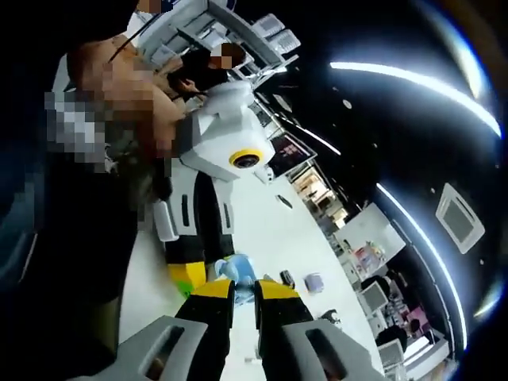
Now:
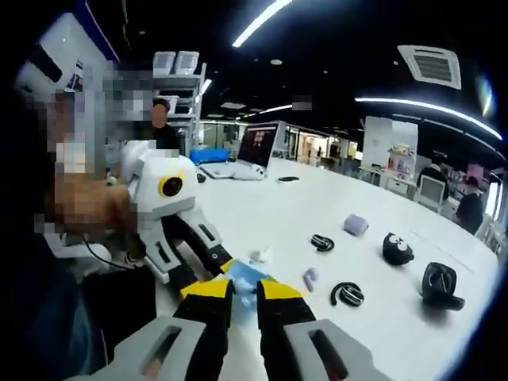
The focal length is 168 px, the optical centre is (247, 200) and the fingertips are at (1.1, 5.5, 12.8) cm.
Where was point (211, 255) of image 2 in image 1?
[222, 241]
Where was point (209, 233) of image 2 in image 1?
[228, 218]
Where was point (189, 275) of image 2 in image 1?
[199, 252]
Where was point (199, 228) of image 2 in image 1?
[223, 208]
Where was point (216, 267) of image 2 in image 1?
[219, 255]
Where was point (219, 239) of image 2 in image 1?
[232, 228]
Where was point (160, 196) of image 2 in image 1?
[229, 159]
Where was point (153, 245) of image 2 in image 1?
[180, 196]
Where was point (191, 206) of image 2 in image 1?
[227, 181]
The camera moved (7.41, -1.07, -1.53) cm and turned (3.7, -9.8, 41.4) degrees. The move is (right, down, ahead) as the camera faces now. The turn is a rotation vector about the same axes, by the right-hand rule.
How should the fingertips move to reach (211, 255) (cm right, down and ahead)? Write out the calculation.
Same point in image 1: (222, 241)
Lens distortion: small
With the camera's turn undone = (222, 241) rotated by (-3.7, 9.8, -41.4) degrees = (286, 248)
Parallax in x = 286 - 211 = 75 px
Pixels from centre = 286 - 247 = 39 px
Depth = (focal length · move right - pixels from centre · move ahead) / parallax = (168 · 7.41 - 39 · (-1.53)) / 75 = (1244.88 - (-59.67)) / 75 = 1304.55 / 75 = 17.4 cm
Right of the camera ≈ -3.9 cm
Down from the camera ≈ 5.9 cm
Offset = (right, down, depth) - fingertips = (-3.9, 5.9, 17.4) - (1.1, 5.5, 12.8) = (-5.0, 0.4, 4.6) cm
Between the fingers? no
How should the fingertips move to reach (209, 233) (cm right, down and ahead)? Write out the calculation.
Same point in image 1: (228, 218)
Lens distortion: small
With the camera's turn undone = (228, 218) rotated by (-3.7, 9.8, -41.4) degrees = (275, 226)
Parallax in x = 275 - 209 = 66 px
Pixels from centre = 275 - 247 = 28 px
Depth = (focal length · move right - pixels from centre · move ahead) / parallax = (168 · 7.41 - 28 · (-1.53)) / 66 = (1244.88 - (-42.84)) / 66 = 1287.72 / 66 = 19.5 cm
Right of the camera = (x - centre x) · depth / focal length = (209 - 247) · 19.5 / 168 = -4.4 cm
Down from the camera = (y - centre y) · depth / focal length = (233 - 200) · 19.5 / 168 = 3.8 cm
Offset = (right, down, depth) - fingertips = (-4.4, 3.8, 19.5) - (1.1, 5.5, 12.8) = (-5.5, -1.7, 6.7) cm
Between the fingers? no
